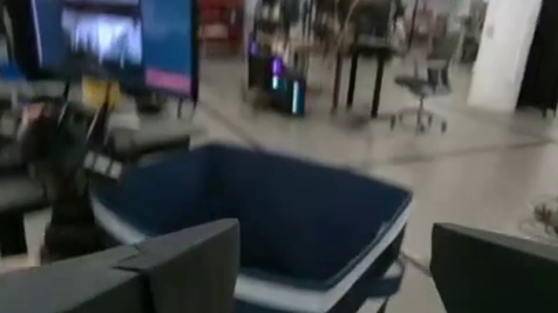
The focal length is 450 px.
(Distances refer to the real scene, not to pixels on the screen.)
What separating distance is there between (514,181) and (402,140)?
1.264 metres

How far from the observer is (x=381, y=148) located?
14.809 ft

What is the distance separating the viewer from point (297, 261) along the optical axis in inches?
29.50

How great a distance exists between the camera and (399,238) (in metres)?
0.569

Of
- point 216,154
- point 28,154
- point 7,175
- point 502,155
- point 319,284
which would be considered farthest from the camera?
point 502,155

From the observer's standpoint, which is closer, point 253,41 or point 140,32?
point 140,32

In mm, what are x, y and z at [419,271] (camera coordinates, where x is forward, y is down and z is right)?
(2522, 662, 813)

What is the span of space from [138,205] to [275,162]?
23.1 cm

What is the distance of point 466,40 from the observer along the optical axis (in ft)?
18.350

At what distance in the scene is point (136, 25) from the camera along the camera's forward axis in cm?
110.1

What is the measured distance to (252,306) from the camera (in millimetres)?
468

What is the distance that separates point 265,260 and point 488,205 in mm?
3140

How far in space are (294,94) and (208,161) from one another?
4637 mm

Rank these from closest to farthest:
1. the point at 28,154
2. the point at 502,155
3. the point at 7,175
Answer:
the point at 28,154, the point at 7,175, the point at 502,155

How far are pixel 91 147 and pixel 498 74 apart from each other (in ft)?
19.335

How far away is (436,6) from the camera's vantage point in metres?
5.477

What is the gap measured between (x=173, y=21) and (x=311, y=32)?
4659mm

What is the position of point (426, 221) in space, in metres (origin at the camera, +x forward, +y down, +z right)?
(3.088, 0.460, 1.042)

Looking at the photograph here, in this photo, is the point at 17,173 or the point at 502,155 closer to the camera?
the point at 17,173

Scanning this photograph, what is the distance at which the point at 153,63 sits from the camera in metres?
1.101

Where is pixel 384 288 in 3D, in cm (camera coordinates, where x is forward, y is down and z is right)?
(49.8, 15.1, 12.0)

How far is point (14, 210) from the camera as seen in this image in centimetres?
95.5

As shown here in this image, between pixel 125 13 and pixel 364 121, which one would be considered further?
pixel 364 121
